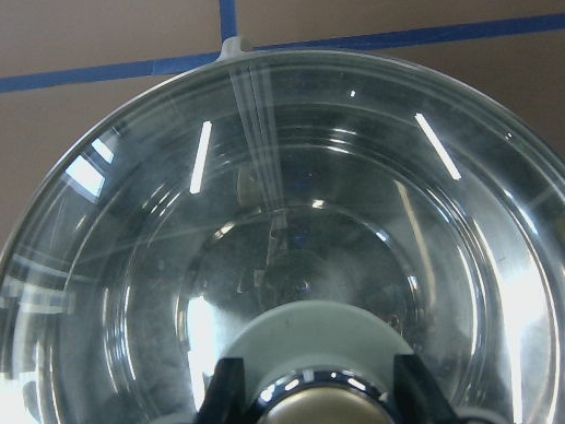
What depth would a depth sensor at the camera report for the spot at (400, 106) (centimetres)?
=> 19.1 centimetres
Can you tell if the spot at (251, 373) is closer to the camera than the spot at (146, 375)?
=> Yes
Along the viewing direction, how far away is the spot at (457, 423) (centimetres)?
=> 11.4 centimetres
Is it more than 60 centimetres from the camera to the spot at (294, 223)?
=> No
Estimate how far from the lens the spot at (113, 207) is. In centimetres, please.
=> 20.8 centimetres
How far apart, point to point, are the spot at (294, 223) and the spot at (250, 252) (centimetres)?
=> 2.6 centimetres
